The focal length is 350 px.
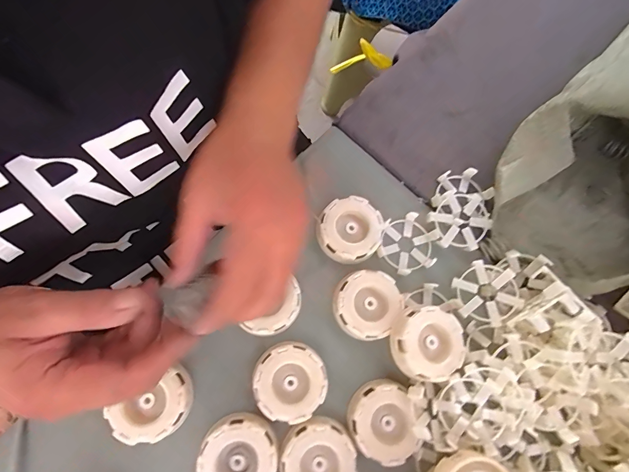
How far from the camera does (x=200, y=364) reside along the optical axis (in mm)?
301

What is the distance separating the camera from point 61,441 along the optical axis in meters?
0.281

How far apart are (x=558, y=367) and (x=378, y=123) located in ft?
0.903

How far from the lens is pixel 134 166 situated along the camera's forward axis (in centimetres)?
23.4

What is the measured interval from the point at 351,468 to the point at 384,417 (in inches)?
1.85

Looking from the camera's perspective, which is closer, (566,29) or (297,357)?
(297,357)

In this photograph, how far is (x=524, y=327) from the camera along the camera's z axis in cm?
31.6

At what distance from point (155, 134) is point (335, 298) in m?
0.195

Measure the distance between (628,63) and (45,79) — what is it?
0.428 m

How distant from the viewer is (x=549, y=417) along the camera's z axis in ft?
0.907

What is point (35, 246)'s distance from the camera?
0.225m

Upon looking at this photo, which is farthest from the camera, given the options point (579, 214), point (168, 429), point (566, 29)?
point (566, 29)

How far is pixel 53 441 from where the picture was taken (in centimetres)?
28.0

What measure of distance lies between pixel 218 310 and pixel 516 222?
0.297m

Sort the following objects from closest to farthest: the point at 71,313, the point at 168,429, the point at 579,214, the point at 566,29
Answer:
the point at 71,313 → the point at 168,429 → the point at 579,214 → the point at 566,29

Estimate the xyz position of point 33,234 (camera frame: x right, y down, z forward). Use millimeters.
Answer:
(-176, -1, 219)

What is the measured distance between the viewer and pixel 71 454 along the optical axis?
0.281 metres

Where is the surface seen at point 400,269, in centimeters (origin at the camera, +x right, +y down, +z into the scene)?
(8.2, 3.2, 33.6)

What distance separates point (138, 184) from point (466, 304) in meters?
0.292

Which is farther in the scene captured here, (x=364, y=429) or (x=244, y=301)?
(x=364, y=429)

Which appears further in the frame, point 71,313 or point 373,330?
point 373,330

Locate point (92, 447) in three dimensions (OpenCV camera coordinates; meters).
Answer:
(-0.180, 0.171, 0.283)

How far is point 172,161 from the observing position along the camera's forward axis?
0.252m
